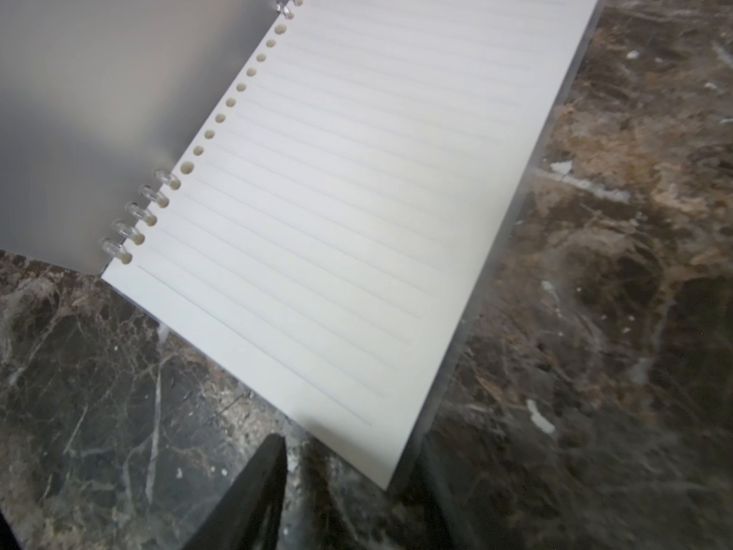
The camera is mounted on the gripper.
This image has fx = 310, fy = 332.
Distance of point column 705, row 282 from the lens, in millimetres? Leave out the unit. 102
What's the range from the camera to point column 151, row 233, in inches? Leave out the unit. 5.5
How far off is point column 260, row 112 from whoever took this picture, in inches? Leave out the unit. 5.9
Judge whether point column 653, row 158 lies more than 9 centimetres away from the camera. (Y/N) Y
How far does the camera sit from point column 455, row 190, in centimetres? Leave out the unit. 12.4
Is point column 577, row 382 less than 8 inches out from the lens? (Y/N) Y
